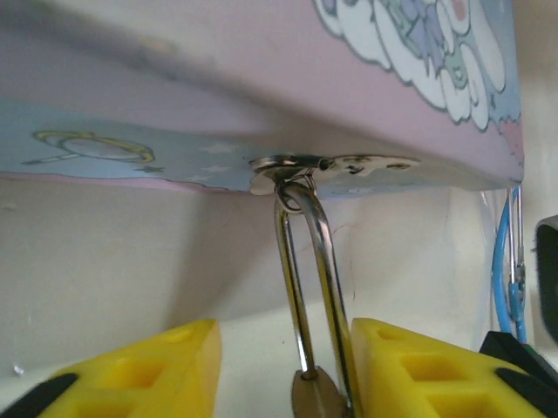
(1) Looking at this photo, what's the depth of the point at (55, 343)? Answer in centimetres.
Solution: 8 cm
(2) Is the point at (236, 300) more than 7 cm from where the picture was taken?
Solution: yes
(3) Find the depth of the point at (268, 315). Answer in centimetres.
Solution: 13 cm
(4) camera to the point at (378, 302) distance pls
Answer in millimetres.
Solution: 185 mm
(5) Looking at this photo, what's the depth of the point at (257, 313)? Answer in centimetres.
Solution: 12 cm
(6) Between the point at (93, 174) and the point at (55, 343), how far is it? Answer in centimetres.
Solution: 4 cm
